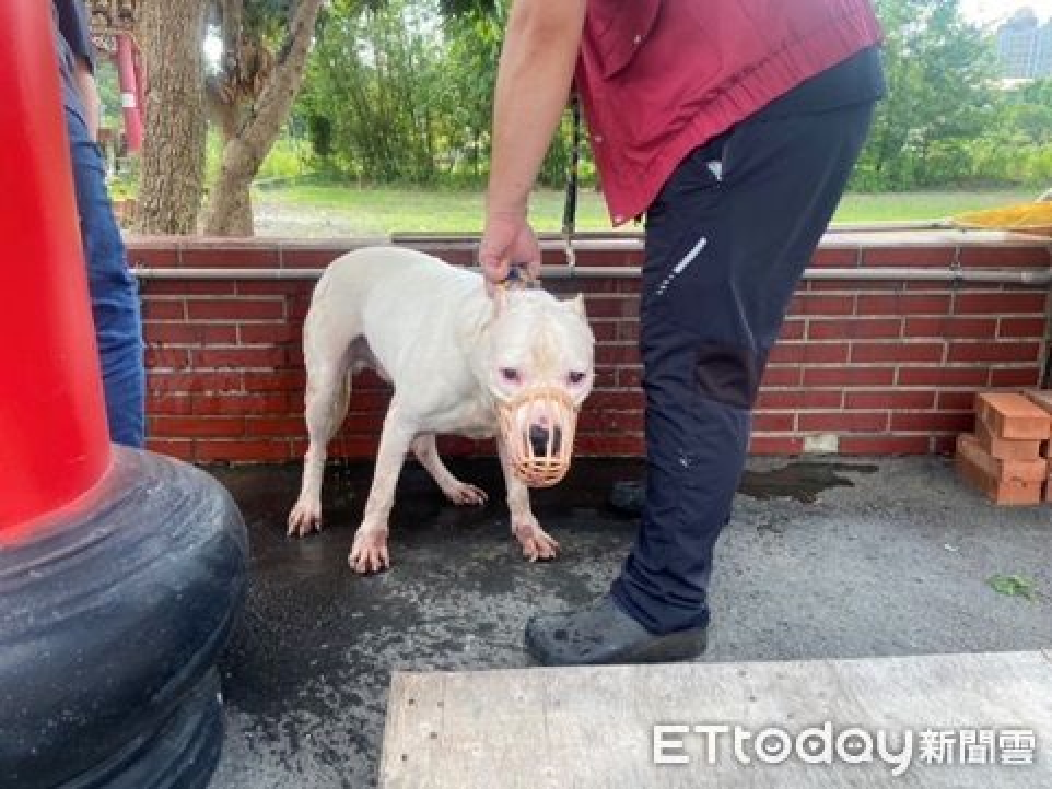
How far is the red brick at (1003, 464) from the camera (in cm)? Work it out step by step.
Endpoints: (955, 446), (1045, 477)
Real size ≈ 30.8 cm
Size in the image = √((1045 - 955)² + (477 - 446)²) = 95 px
Focal length ≈ 890 px
Distance = focal length × real size / size in the image = 890 × 30.8 / 95 = 288.5 cm
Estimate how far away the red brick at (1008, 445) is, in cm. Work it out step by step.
Endpoints: (973, 434), (1041, 457)
Real size ≈ 23.1 cm
Size in the image = √((1041 - 973)² + (457 - 434)²) = 72 px
Distance = focal length × real size / size in the image = 890 × 23.1 / 72 = 285.5 cm
